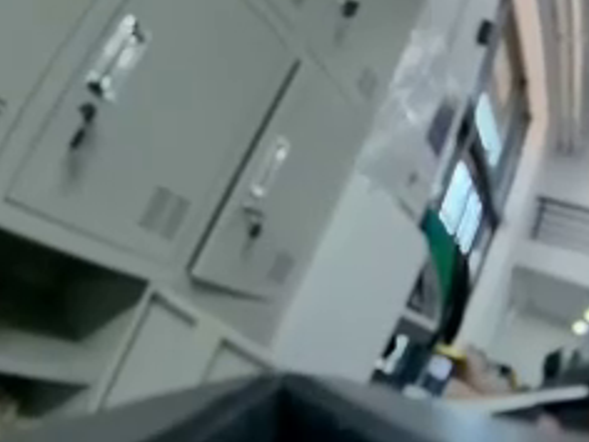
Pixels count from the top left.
[INFO] the locker near [298, 138] real-world length: 42.5 centimeters.
